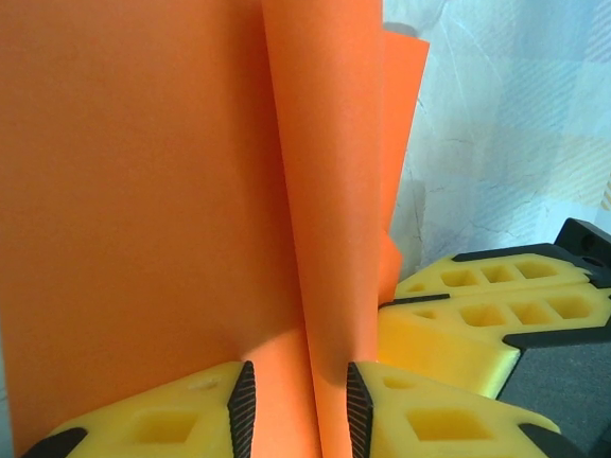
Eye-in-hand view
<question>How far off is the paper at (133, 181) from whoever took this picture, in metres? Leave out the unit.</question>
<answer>0.061</answer>
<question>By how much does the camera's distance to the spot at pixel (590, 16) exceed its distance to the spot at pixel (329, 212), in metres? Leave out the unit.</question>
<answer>0.146</answer>
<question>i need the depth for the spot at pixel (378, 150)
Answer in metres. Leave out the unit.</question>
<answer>0.073</answer>
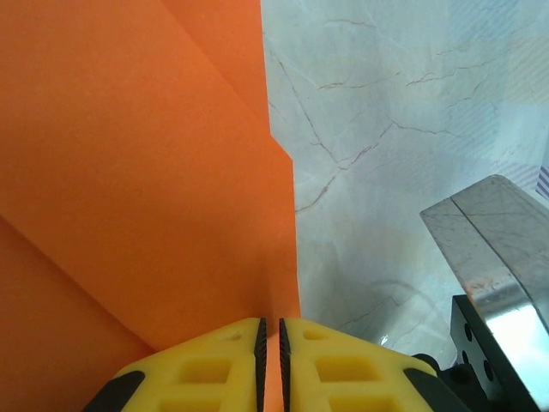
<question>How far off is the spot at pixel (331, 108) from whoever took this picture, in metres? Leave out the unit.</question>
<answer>0.100</answer>
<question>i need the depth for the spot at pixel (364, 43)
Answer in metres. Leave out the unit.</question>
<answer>0.103</answer>
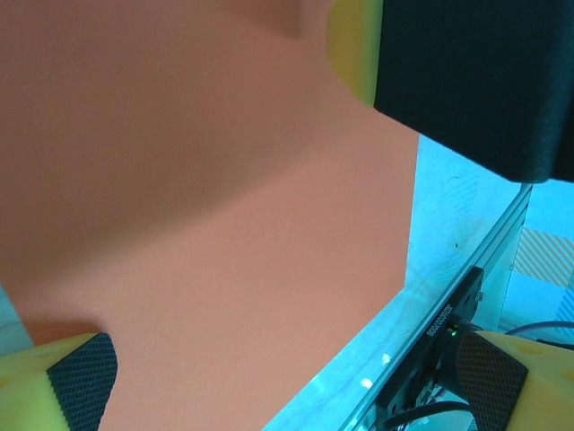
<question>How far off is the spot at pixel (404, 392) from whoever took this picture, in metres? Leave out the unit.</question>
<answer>0.285</answer>
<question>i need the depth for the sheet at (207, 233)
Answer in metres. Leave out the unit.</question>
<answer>0.108</answer>
